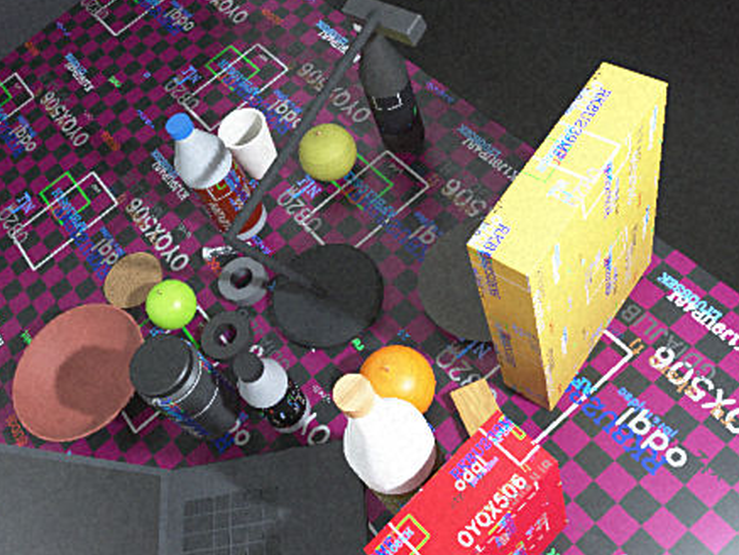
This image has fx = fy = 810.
Question: The jar at 185,386 is how far from the camera?
Answer: 0.850 m

Question: Which is the more faraway one, pixel 367,479 or the bowl at 76,373?
Answer: the bowl at 76,373

Question: Which object has the greater depth, pixel 492,261 or the bottle at 389,95?
Answer: the bottle at 389,95

Question: Could you estimate how far pixel 484,318 is from the camera?
Answer: 0.949 m

